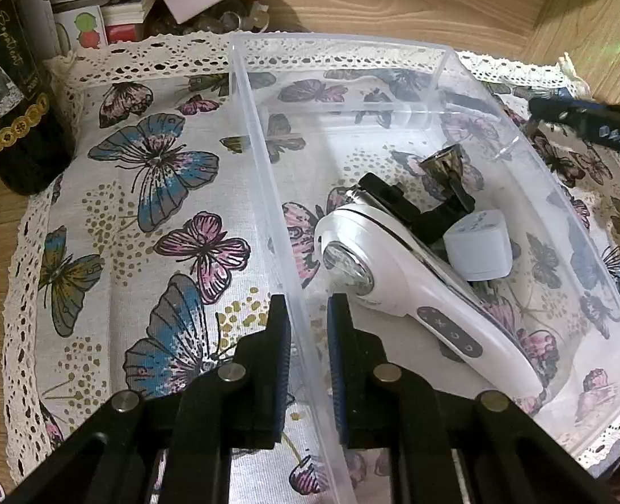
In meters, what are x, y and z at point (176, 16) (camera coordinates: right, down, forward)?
(-0.108, -0.184, 0.217)

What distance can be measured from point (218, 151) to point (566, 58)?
0.454 meters

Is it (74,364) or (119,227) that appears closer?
(74,364)

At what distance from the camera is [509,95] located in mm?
335

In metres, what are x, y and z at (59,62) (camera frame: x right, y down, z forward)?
(-0.184, -0.132, 0.177)

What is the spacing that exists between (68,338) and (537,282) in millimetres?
291

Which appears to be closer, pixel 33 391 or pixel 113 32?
pixel 33 391

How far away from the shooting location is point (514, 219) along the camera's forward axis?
23.2 centimetres

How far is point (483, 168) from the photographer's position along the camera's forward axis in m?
0.252

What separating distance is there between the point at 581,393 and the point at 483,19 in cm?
45.3

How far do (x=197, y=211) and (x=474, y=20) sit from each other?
1.421 ft

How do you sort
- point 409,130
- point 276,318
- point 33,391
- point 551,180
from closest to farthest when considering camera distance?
point 276,318, point 33,391, point 551,180, point 409,130

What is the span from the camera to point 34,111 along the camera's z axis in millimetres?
158

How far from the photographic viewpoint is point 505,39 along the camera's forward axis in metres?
0.383

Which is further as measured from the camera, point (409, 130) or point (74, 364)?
point (409, 130)

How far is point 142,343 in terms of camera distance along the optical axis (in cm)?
15.5

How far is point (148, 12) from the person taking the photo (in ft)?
0.675

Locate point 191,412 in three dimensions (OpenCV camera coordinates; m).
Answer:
(-0.025, 0.034, 0.065)

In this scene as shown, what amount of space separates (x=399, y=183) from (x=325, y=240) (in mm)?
94

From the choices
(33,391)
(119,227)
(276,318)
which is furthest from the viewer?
(119,227)

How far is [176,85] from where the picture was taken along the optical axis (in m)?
0.234

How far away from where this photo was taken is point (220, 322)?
167 millimetres

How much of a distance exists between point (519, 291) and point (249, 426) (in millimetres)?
201
